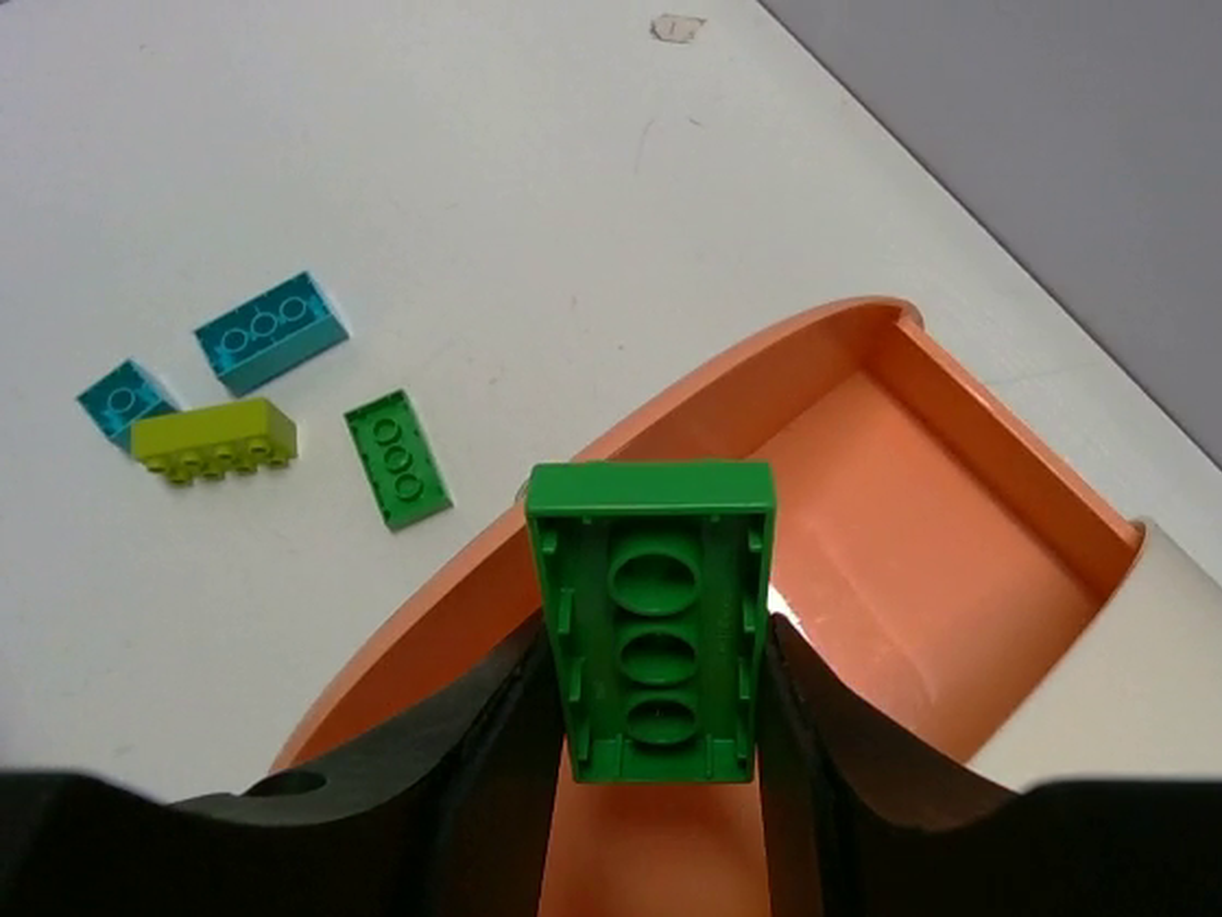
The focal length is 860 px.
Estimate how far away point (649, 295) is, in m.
0.446
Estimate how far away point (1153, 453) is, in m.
0.414
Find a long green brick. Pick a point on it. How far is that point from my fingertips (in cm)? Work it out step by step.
Where the fingertips would meet: pixel (662, 632), depth ≈ 14.9 cm
Long green brick: pixel (649, 651), depth ≈ 13.1 cm
Forward = object depth − fingertip depth = 13.1 − 14.9 = -1.8 cm
Right of the fingertips ≈ -0.1 cm
Down from the fingertips ≈ 0.1 cm
Total distance = √(forward² + right² + down²) = √((-1.8)² + (-0.1)² + 0.1²) = 1.8 cm
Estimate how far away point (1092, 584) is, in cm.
20.7
